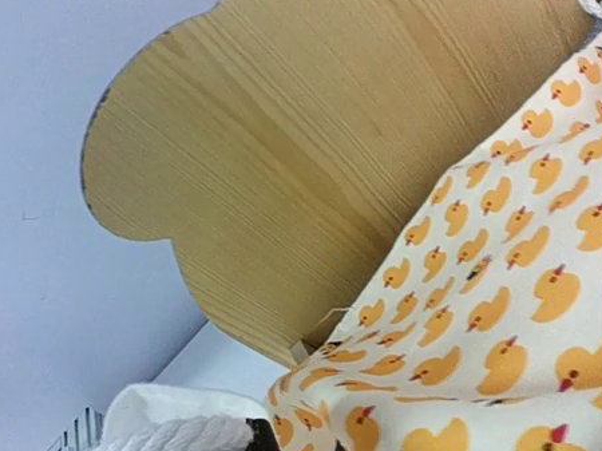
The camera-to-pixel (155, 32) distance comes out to 391 mm.
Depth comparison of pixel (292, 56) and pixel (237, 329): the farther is pixel (237, 329).
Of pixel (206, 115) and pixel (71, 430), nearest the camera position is pixel (206, 115).
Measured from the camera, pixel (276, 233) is 224 mm away.
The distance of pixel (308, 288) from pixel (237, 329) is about 44 mm.
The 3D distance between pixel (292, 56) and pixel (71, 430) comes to 551 mm.
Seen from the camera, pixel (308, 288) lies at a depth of 246 mm.
